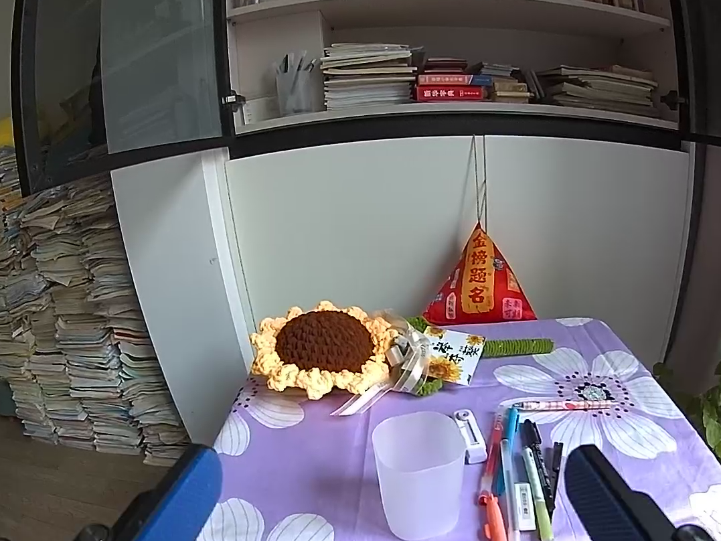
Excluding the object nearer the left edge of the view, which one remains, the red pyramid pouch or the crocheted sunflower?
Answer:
the red pyramid pouch
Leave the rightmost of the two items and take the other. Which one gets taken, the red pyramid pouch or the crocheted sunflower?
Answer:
the crocheted sunflower
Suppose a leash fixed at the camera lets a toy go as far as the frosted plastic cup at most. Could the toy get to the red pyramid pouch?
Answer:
no
